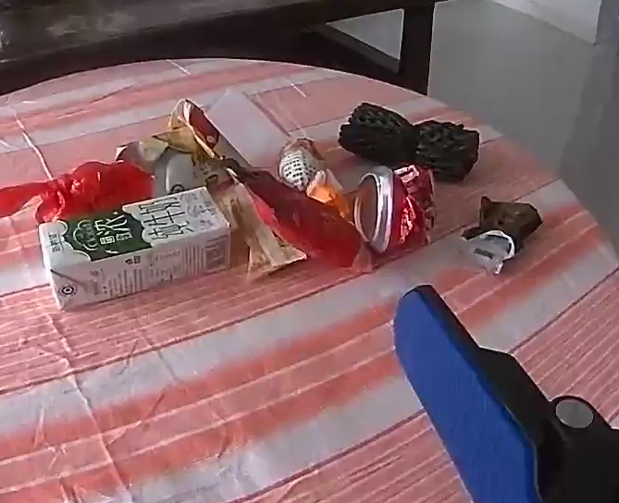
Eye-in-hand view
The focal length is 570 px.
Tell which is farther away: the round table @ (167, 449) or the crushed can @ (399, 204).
crushed can
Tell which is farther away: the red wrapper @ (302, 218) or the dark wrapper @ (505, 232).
dark wrapper
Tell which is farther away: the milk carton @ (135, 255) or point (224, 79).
point (224, 79)
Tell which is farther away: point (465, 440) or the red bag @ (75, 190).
red bag @ (75, 190)
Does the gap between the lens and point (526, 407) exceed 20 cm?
No
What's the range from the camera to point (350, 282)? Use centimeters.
39.2
